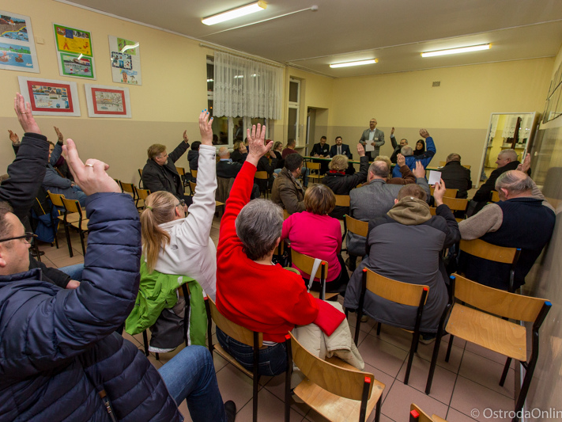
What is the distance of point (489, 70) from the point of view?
7569 millimetres

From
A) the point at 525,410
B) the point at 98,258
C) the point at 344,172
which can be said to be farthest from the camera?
the point at 344,172

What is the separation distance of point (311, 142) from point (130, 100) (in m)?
6.93

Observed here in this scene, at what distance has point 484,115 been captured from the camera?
7825 millimetres

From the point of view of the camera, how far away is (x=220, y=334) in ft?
5.06

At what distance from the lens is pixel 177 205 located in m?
1.66

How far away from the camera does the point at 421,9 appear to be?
14.2 ft

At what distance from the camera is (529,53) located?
6.60m

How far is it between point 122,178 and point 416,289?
210 inches

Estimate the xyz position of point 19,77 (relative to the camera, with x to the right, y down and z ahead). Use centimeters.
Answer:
(-370, -188, 384)

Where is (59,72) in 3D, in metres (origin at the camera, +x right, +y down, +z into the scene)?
(-3.38, -2.11, 4.17)

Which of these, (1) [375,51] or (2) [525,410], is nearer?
(2) [525,410]

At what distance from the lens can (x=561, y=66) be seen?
4608 millimetres

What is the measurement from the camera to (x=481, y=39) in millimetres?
5740

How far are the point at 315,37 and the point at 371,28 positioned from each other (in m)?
1.10

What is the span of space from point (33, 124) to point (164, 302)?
115 centimetres

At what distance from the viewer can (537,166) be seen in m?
4.60

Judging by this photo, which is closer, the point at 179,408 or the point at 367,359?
the point at 179,408

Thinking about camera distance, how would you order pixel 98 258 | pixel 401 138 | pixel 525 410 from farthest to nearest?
pixel 401 138, pixel 525 410, pixel 98 258

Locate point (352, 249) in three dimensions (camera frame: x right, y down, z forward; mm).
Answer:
(682, 362, 2729)

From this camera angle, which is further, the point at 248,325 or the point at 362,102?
the point at 362,102

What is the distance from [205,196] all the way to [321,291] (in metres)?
1.08

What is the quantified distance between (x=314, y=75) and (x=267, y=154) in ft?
14.4
